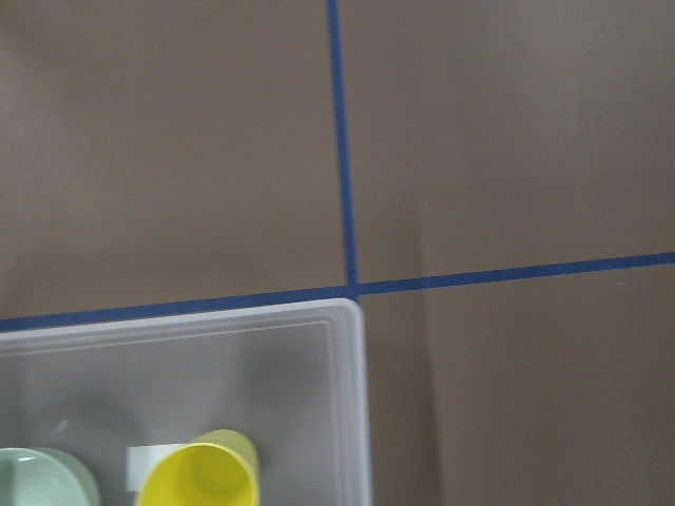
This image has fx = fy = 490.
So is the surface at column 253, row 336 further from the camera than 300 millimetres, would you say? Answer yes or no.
Yes.
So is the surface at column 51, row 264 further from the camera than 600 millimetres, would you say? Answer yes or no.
No.
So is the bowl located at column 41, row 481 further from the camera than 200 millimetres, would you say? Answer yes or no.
Yes.
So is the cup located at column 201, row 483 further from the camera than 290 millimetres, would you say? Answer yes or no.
Yes.
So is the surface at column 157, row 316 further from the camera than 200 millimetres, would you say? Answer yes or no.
Yes.
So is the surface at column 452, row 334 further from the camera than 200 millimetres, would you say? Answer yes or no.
Yes.
